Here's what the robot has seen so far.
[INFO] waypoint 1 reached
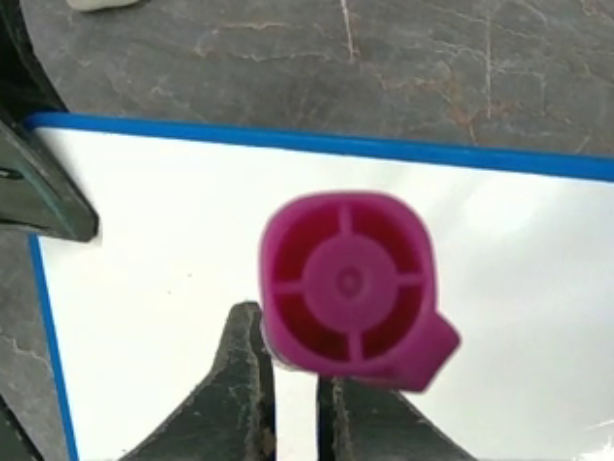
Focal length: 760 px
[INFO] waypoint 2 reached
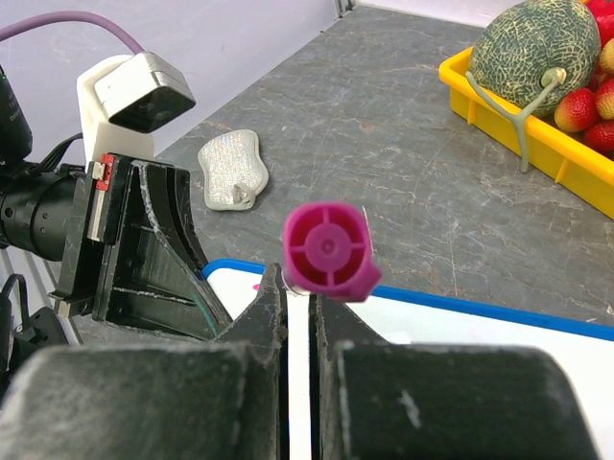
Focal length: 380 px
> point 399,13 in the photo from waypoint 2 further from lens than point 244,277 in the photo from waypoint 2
Yep
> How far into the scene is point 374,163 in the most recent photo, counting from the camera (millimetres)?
About 465 mm
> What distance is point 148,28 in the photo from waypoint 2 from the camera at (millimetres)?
About 564 mm
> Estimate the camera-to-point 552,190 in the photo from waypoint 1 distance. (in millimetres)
About 212 mm
